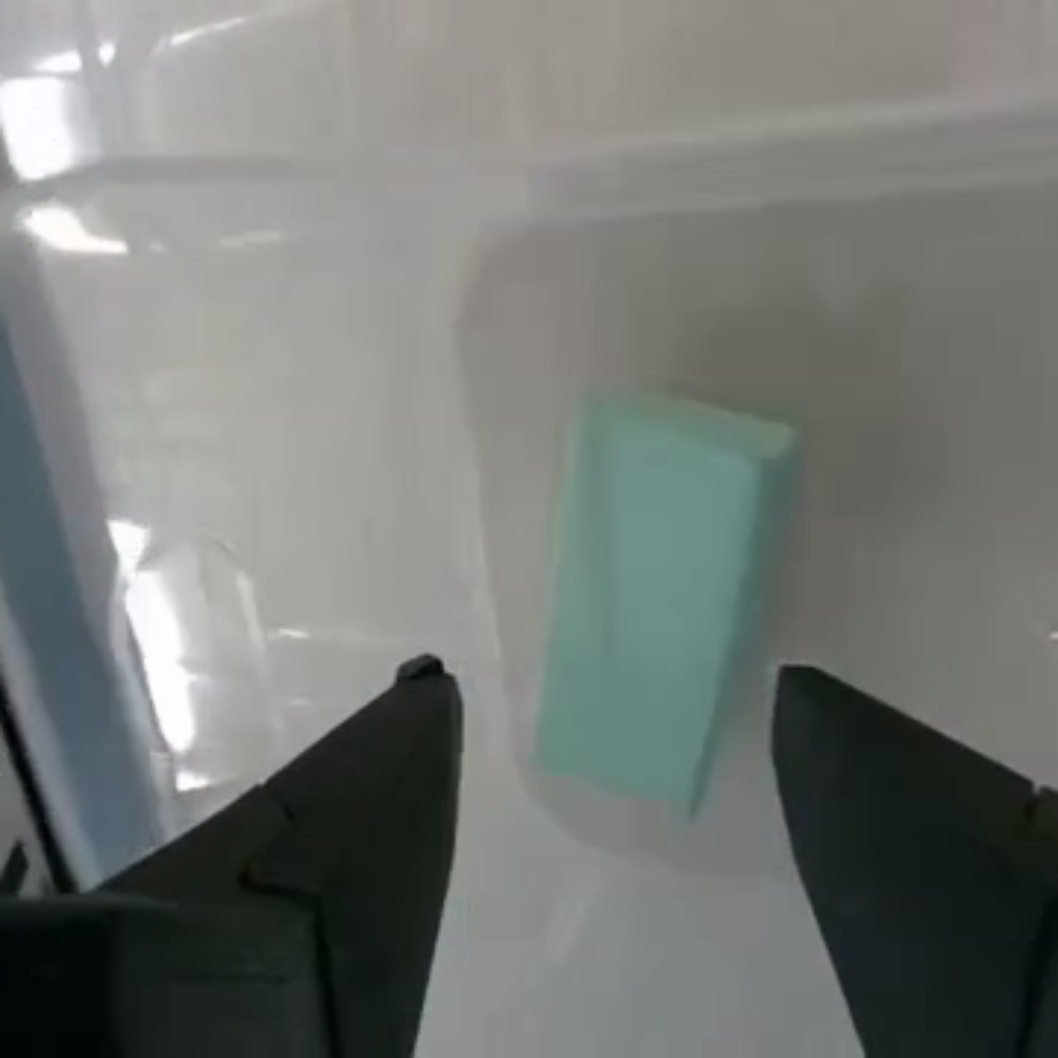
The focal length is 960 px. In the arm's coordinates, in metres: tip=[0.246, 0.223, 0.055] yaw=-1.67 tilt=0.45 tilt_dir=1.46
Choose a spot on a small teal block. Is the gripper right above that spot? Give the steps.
Small teal block: at (674, 504)
Spot straight below the gripper: (716, 587)
Offset right in the image ≈ -0.006 m
Offset up in the image ≈ 0.012 m
Image right, in the arm's axes = (cos(yaw), sin(yaw)) = (cos(-1.67), sin(-1.67)) = (-0.099, -0.995)
Image up, in the arm's axes = (-sin(yaw), cos(yaw)) = (0.995, -0.099)
Move = offset right · image right + offset up · image up = -0.006 · (-0.099, -0.995) + 0.012 · (0.995, -0.099) = (0.013, 0.005) m
New position = tip + move = (0.246, 0.223) + (0.013, 0.005) = (0.259, 0.228) m
Distance to move = √(0.013² + 0.005²) = 0.014 m
Lined up (within 0.02 m)? 0.014 < 0.02, so yes
